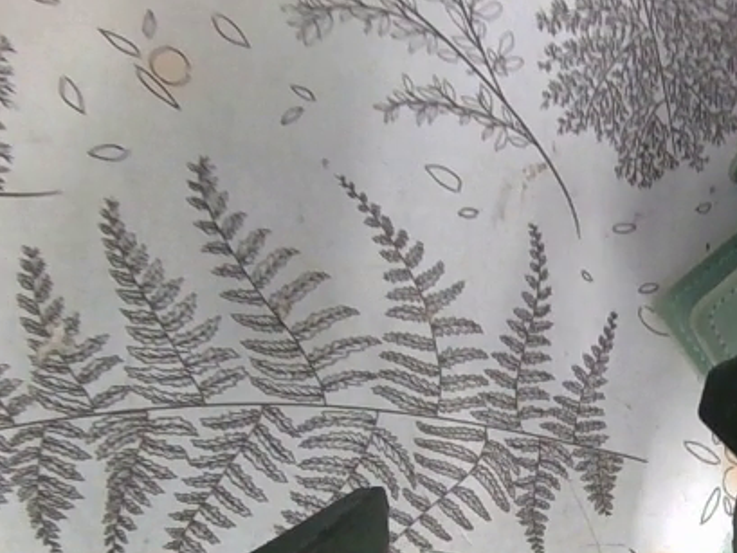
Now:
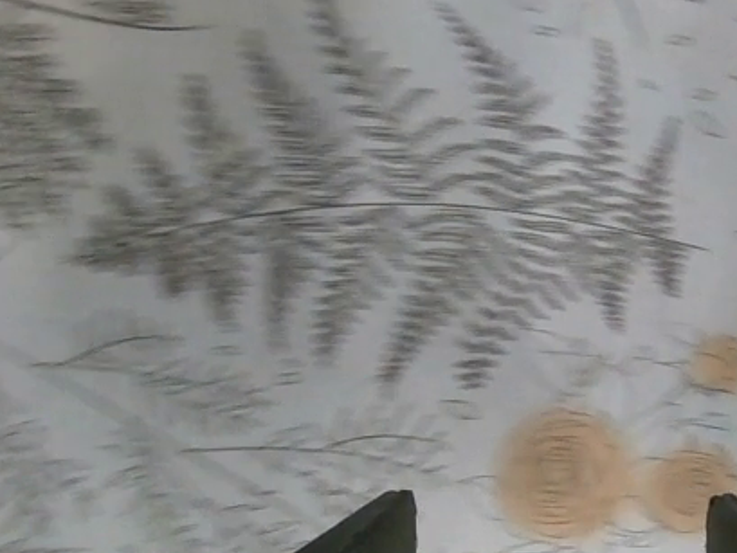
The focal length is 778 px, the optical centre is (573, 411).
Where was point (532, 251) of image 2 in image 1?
[439, 461]
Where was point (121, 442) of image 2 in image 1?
out of view
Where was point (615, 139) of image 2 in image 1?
[544, 336]
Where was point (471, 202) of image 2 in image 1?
[367, 404]
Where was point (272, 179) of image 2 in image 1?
[122, 372]
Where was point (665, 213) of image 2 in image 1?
[599, 420]
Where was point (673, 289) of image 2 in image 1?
[604, 505]
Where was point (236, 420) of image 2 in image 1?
out of view
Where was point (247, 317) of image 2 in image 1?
[76, 536]
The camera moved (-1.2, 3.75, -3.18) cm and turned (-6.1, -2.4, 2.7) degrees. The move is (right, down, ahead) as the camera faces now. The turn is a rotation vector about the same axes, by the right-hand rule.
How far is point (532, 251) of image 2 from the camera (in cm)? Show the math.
Same point in image 1: (439, 461)
Lens distortion: small
Corrected for the turn = (439, 461) rotated by (6.1, 2.4, -2.7) degrees = (473, 383)
Shift in y = 383 - 251 = 132 px
Pixels from centre = 383 - 411 = -28 px
Depth = (focal length × move down - pixels from centre × move ahead) / shift = (778 × 3.75 - (-28) × (-3.18)) / 132 = (2917.5 - 89.04) / 132 = 2828.46 / 132 = 21.4 cm
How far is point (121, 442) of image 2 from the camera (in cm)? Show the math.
Same point in image 1: out of view, so can't triangulate
Depth ≈ 19.7 cm
